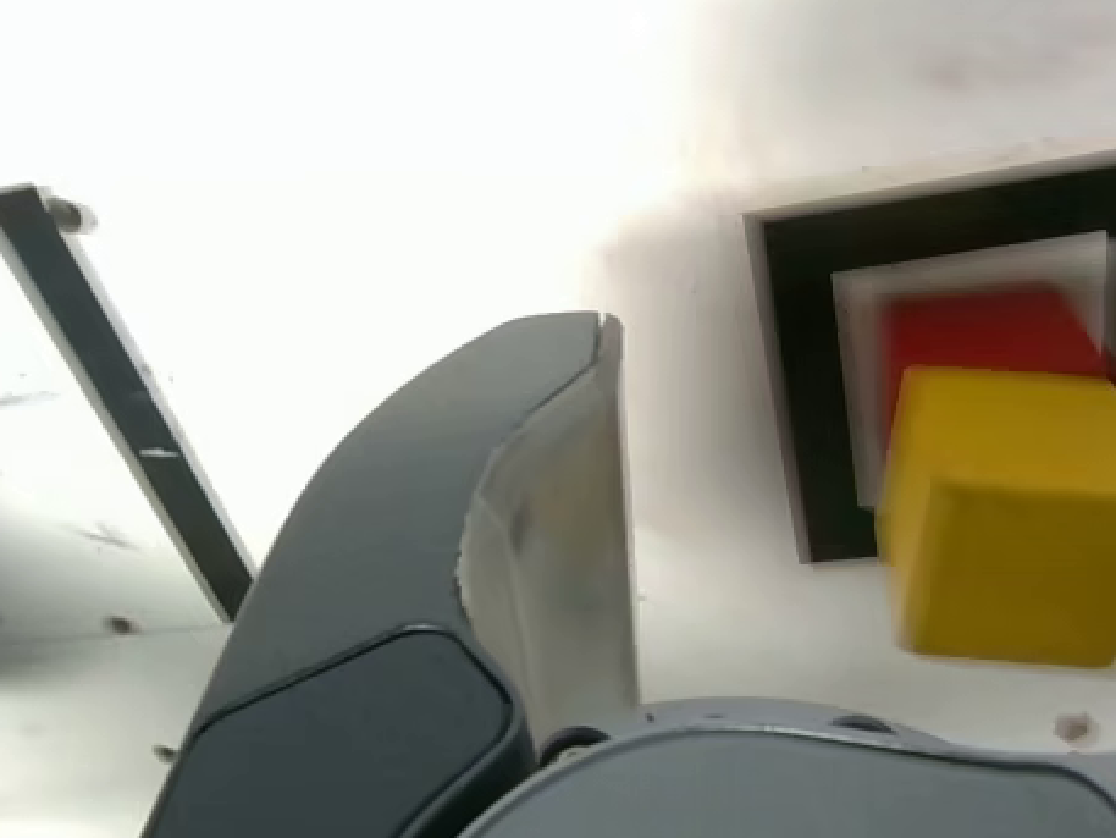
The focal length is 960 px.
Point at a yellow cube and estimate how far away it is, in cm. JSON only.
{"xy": [1024, 514], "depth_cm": 16.0}
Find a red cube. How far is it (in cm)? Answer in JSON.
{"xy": [990, 333], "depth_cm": 20.5}
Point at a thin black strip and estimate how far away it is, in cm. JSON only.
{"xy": [113, 389], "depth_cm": 26.7}
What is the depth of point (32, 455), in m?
0.284
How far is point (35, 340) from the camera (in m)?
0.261
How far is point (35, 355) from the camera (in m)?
0.264
